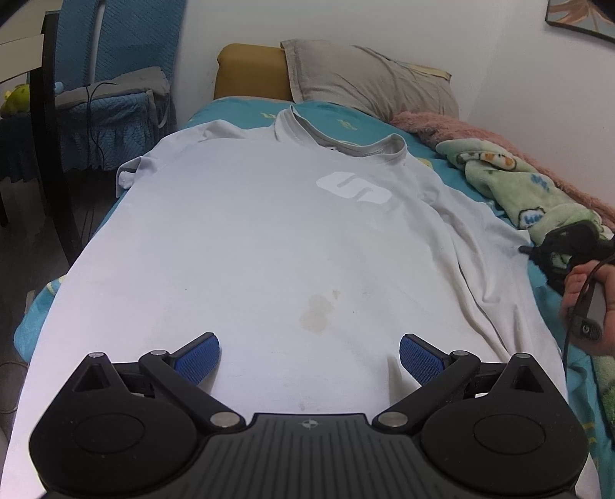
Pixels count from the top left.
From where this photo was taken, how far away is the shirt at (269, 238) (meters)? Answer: Approximately 0.234 m.
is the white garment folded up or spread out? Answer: mostly spread out flat
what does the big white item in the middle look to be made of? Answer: It looks like soft fabric.
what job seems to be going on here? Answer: handling a shirt on a bed, maybe folding it
